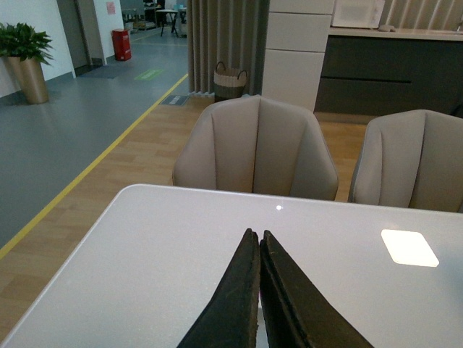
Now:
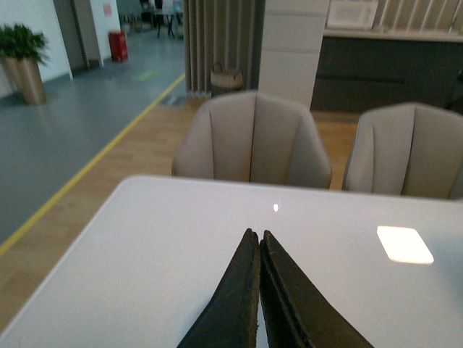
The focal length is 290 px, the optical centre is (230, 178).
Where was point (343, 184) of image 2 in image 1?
[350, 193]
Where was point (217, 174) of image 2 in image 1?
[219, 181]
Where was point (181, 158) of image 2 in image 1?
[183, 165]
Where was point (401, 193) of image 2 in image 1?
[410, 203]
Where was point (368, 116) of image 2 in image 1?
[377, 122]
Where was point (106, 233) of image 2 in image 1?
[103, 246]
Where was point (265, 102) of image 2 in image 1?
[270, 107]
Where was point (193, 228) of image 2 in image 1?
[193, 241]
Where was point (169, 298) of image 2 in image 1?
[167, 320]
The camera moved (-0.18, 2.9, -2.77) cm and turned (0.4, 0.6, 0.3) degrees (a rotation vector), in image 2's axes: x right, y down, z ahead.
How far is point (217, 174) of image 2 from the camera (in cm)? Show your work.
Match in image 1: (219, 181)
Lens distortion: small
Without the rotation = (219, 181) rotated by (-0.4, -0.6, -0.3) degrees = (216, 183)
Shift in y = 183 - 174 = 9 px, too small to triangulate
Estimated depth ≈ 95.8 cm
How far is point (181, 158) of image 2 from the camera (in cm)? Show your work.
Match in image 1: (183, 165)
Lens distortion: small
Without the rotation = (183, 165) rotated by (-0.4, -0.6, -0.3) degrees = (180, 167)
Shift in y = 167 - 158 = 9 px, too small to triangulate
Estimated depth ≈ 86.1 cm
